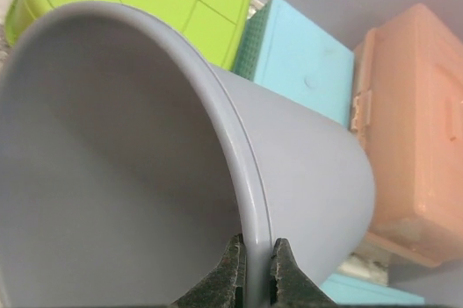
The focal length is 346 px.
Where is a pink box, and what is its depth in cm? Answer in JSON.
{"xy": [426, 129], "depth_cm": 50.4}
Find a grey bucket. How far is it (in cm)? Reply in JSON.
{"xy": [302, 164], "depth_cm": 15.9}
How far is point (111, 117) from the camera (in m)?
0.203
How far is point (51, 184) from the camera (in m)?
0.216
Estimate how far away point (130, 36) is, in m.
0.151
